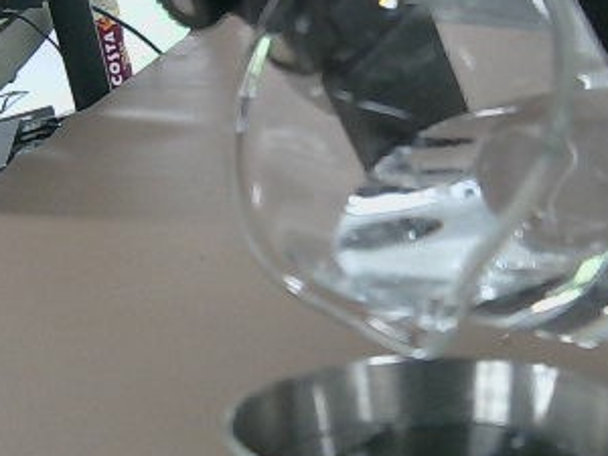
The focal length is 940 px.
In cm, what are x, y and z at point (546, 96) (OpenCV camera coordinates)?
(3.5, -1.9, 13.5)

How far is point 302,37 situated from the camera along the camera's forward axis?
0.489 feet

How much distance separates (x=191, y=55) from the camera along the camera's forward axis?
3.587ft

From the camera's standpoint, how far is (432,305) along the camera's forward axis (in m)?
0.152

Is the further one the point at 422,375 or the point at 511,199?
the point at 422,375

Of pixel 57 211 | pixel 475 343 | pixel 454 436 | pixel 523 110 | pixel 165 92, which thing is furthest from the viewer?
pixel 165 92

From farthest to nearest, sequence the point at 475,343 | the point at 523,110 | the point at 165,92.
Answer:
1. the point at 165,92
2. the point at 475,343
3. the point at 523,110

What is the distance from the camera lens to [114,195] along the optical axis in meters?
0.750

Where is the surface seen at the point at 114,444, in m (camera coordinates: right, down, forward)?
(-0.093, 0.107, 0.468)

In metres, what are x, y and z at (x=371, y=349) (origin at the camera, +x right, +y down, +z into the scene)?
(0.037, 0.066, 0.512)

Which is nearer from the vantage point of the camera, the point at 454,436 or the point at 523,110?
the point at 523,110

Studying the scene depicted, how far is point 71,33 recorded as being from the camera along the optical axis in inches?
37.90

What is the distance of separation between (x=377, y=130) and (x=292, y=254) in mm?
28

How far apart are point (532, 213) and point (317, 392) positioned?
64 millimetres

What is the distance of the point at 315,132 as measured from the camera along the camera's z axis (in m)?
0.157

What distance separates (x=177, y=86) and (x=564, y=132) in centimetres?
88.7

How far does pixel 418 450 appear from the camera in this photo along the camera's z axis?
0.599ft

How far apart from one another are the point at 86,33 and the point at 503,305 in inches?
34.62

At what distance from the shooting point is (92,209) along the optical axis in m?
0.730

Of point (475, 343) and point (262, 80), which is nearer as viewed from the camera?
point (262, 80)

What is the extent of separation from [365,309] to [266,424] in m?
0.030

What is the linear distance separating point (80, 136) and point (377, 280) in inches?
30.06

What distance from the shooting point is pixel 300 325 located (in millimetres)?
545
